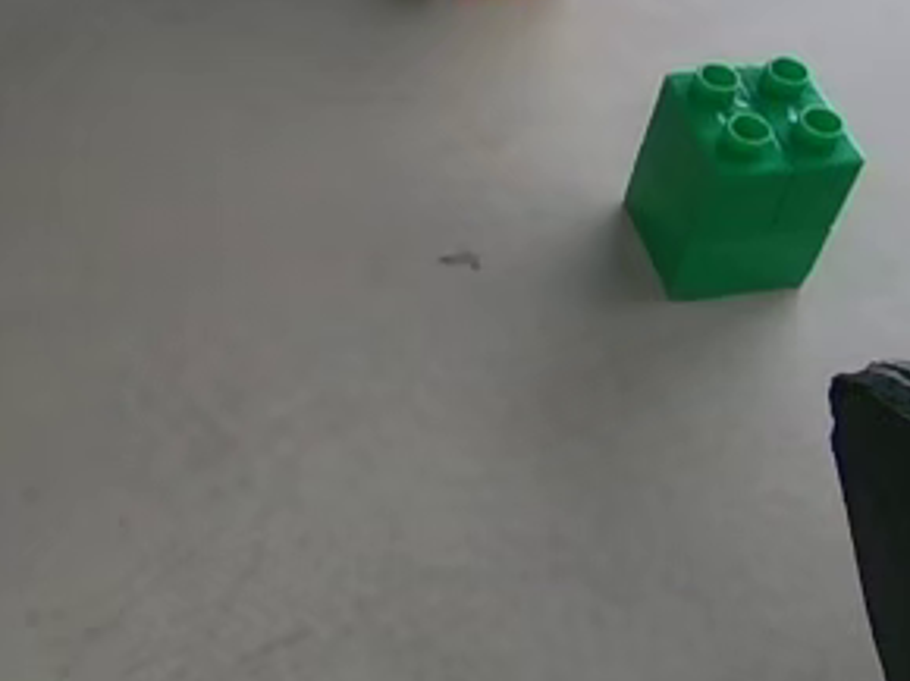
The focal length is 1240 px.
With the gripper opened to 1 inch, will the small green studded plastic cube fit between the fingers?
no
